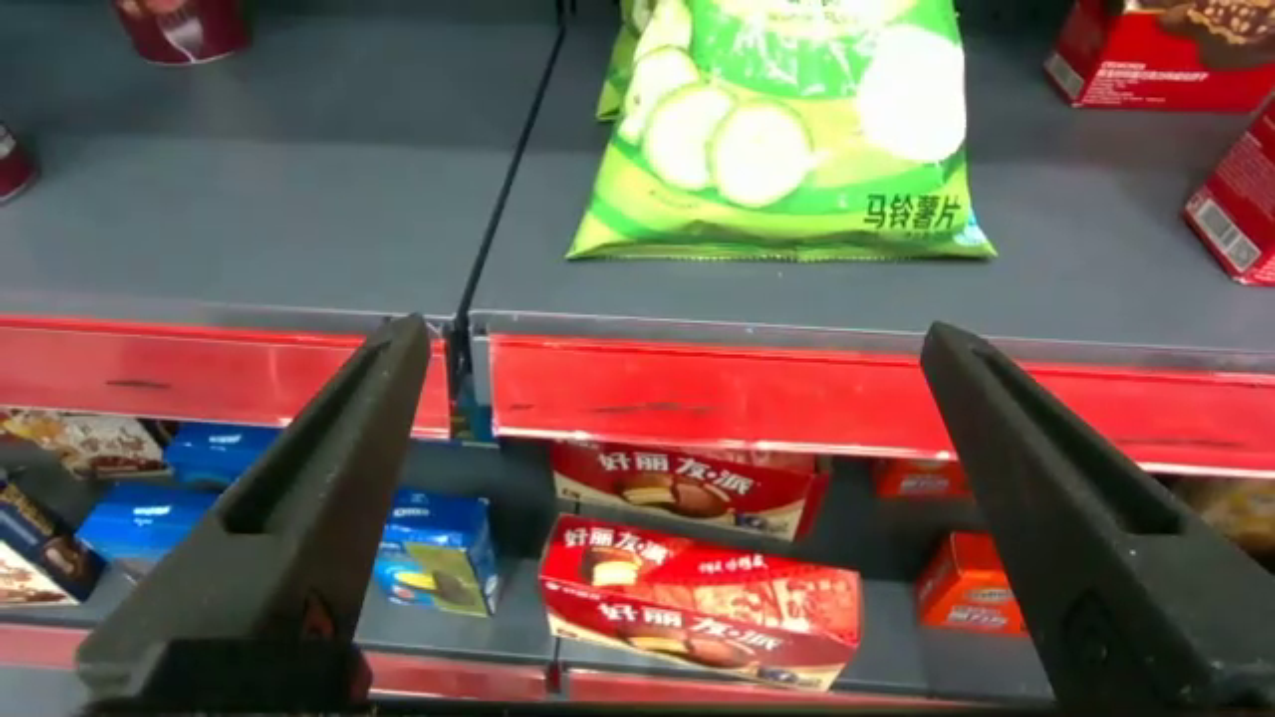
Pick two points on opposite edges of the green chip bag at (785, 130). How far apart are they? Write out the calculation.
Actual size ≈ 13.3 cm
Endpoints: (614, 130), (965, 130)
Size in the image = 965 - 614 = 351 px
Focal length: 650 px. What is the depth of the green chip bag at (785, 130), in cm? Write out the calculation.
Depth = focal length * actual size / size in the image = 650 * 13.3 / 351 = 24.6 cm
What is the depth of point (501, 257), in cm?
28.0
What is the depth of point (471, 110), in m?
0.369
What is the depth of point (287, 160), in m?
0.333
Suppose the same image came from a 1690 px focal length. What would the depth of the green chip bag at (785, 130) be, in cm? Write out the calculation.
Depth = focal length * actual size / size in the image = 1690 * 13.3 / 351 = 64.0 cm
